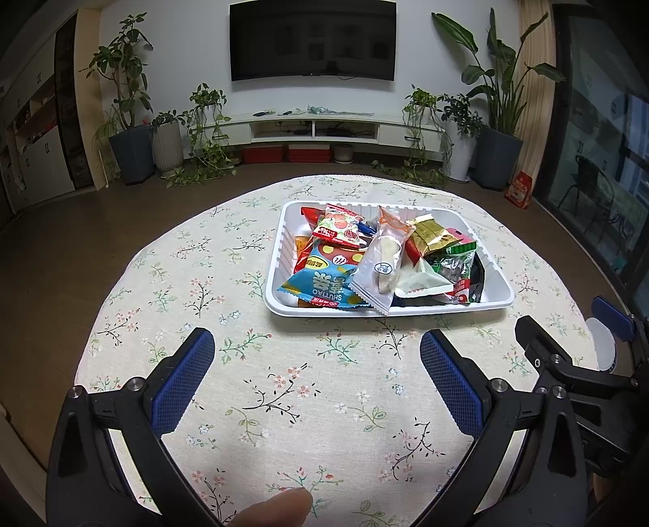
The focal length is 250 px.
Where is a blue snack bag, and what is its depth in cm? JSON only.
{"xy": [321, 284], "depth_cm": 21.1}
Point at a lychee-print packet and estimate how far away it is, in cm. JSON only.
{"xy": [339, 226], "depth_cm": 23.7}
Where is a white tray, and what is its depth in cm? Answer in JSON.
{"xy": [497, 293], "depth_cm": 23.7}
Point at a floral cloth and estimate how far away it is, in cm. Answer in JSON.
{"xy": [332, 407], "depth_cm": 16.8}
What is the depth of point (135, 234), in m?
1.226
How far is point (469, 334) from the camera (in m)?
0.214
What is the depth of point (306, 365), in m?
0.197
